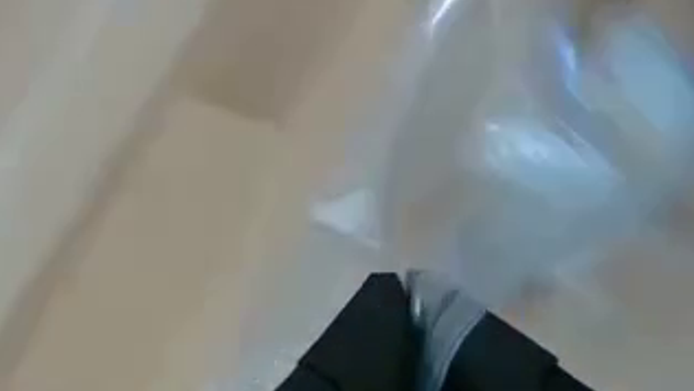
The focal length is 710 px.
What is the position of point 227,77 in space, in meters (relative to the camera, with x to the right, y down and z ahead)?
(-0.040, -0.040, 0.237)

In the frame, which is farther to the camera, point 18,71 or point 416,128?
point 18,71

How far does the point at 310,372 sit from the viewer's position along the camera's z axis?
0.073m

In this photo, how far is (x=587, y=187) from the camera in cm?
20.4

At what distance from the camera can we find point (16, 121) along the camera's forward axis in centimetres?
24.4

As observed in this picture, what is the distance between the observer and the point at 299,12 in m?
0.244

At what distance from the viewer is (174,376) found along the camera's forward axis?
0.653 ft

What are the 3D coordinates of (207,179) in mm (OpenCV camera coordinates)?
(-44, -5, 223)

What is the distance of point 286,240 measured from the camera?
21.1 cm

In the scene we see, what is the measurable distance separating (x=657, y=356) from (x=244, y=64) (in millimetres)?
152

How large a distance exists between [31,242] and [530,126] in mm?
160

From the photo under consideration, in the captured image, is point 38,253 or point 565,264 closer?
point 565,264

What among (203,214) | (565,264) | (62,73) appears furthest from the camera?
(62,73)

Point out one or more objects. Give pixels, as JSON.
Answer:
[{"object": "clear plastic bag", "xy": [552, 141]}]

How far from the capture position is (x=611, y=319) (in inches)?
7.40

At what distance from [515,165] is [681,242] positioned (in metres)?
0.049

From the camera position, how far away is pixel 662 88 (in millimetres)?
212

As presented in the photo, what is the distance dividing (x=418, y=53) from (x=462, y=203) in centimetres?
5.4
